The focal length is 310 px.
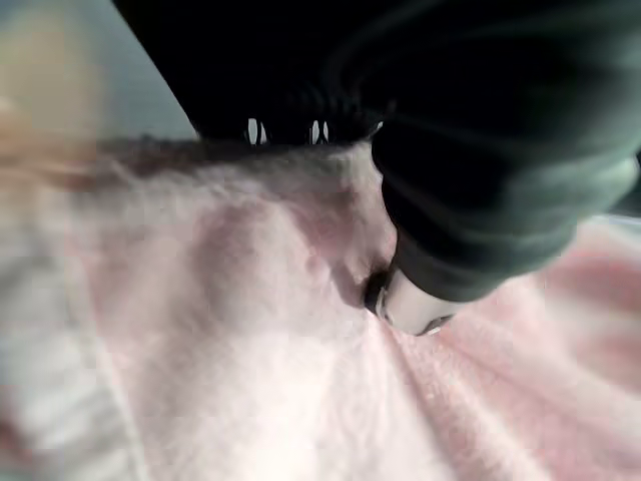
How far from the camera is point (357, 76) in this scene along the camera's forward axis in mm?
62

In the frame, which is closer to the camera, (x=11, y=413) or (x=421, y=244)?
(x=421, y=244)

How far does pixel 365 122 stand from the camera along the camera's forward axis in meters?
0.112

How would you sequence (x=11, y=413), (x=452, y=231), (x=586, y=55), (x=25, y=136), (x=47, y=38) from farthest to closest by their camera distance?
(x=47, y=38) > (x=25, y=136) > (x=11, y=413) > (x=452, y=231) > (x=586, y=55)

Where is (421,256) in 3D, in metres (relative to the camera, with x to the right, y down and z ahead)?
(0.023, -0.001, 0.077)

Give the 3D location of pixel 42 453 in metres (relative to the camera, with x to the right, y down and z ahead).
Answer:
(-0.101, 0.068, 0.110)

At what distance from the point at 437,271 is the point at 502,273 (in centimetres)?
1.4

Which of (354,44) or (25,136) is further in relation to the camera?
(25,136)

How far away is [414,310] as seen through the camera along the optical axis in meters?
0.087

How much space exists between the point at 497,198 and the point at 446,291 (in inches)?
1.34

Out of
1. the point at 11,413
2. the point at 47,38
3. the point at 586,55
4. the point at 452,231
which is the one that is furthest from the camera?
the point at 47,38

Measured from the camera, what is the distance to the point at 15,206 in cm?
13.5

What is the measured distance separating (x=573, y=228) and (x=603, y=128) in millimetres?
23

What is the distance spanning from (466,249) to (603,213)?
120 mm

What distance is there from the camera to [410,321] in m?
0.090

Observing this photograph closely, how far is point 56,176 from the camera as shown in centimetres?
14.2

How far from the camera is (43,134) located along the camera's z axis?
0.492ft

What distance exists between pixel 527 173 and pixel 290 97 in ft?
0.251

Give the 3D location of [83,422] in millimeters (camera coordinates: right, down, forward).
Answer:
(-88, 58, 113)

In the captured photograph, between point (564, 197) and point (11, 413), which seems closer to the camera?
point (564, 197)

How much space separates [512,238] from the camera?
0.060m

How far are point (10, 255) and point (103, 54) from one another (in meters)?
0.150

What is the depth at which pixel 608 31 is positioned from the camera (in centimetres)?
3.8
